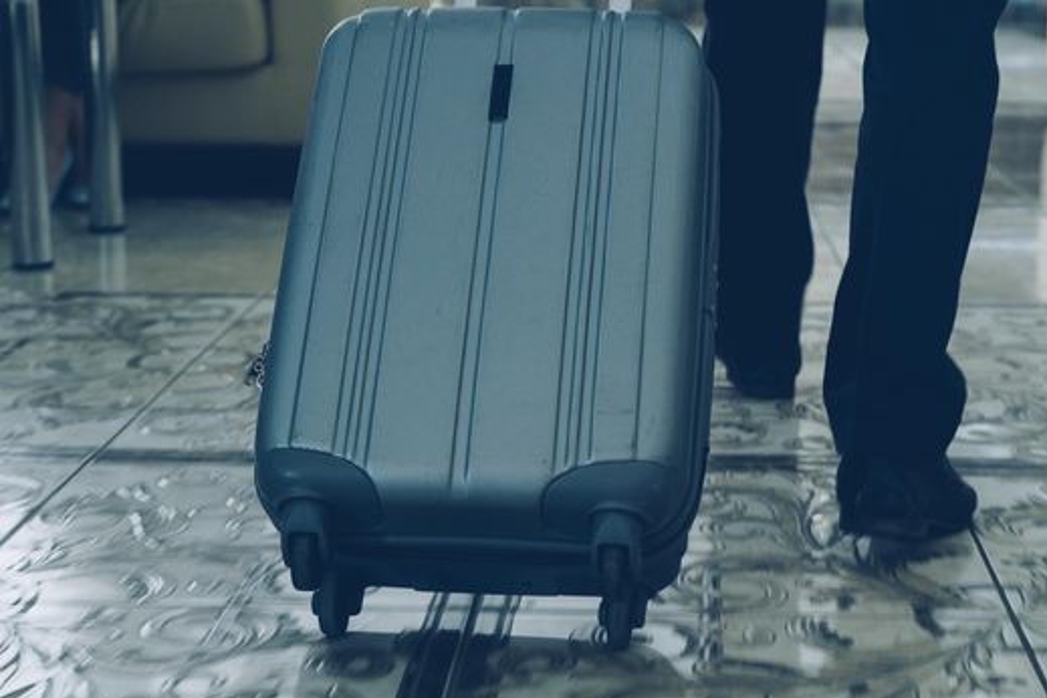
> Depth of the shoe sole located at <900, 529> from the viewer?
261 centimetres.
> At what distance from the camera does the black leather shoe located at <904, 499> appear?
261 centimetres.
